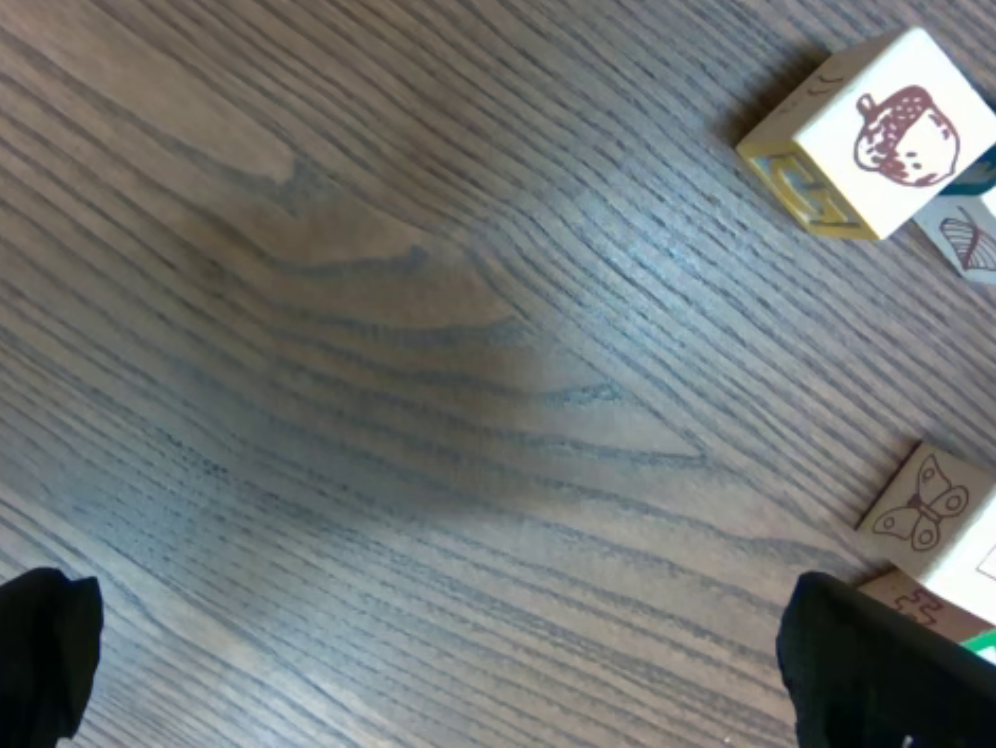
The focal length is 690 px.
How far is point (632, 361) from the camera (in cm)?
18.2
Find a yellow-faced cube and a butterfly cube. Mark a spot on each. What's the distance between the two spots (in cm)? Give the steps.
Yellow-faced cube: at (884, 126), depth ~ 13.8 cm
Butterfly cube: at (984, 543), depth ~ 15.9 cm
Gap in the image plane ~ 9.7 cm
Depth gap = 15.9 - 13.8 = 2.1 cm
Total distance = sqrt(gap in the image plane**2 + depth gap**2) = sqrt(9.7**2 + 2.1**2) = 9.9 cm
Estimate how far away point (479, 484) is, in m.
0.190
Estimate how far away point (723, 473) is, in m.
0.188
